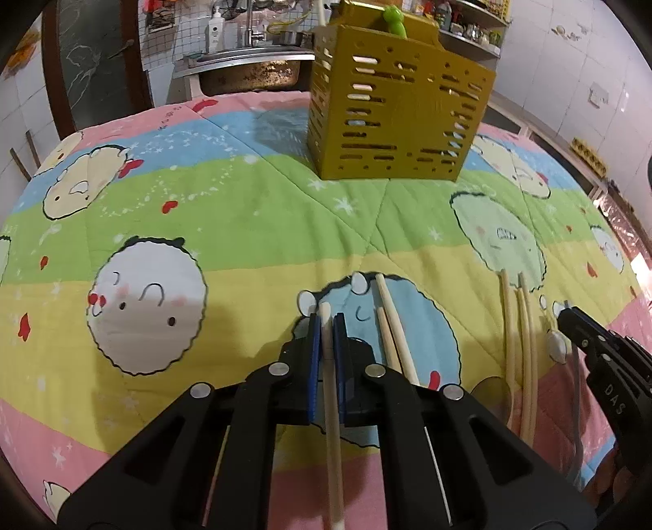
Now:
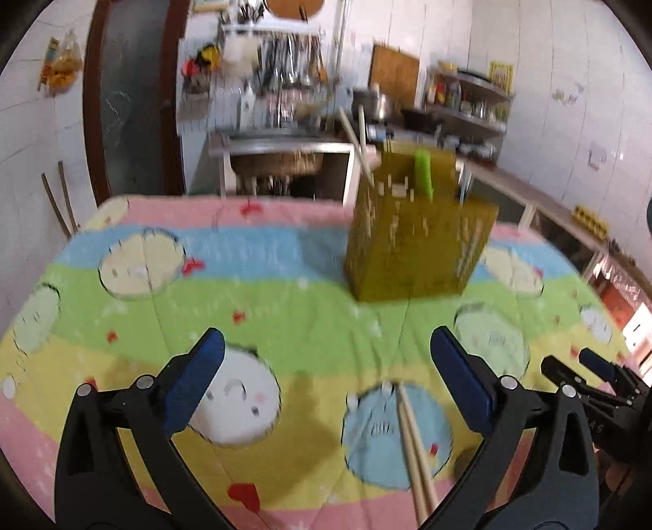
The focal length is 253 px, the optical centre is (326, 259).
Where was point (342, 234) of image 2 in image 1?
[304, 113]
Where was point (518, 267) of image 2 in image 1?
[520, 167]
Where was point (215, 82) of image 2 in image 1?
[180, 13]
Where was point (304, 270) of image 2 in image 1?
[254, 147]
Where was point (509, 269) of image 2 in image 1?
[511, 166]
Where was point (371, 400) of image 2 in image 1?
[335, 302]
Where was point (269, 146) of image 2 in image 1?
[238, 61]
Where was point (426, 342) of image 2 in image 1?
[417, 227]
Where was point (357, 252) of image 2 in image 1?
[316, 115]
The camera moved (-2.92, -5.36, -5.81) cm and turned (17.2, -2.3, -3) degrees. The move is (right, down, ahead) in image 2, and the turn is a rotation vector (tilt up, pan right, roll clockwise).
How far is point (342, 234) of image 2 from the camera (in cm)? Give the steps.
Same point in image 1: (304, 113)
Lens distortion: too large to triangulate
Depth by eye ≈ 37.4 cm
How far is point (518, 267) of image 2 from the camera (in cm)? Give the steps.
Same point in image 1: (520, 167)
Lens distortion: too large to triangulate
Depth by eye ≈ 36.1 cm
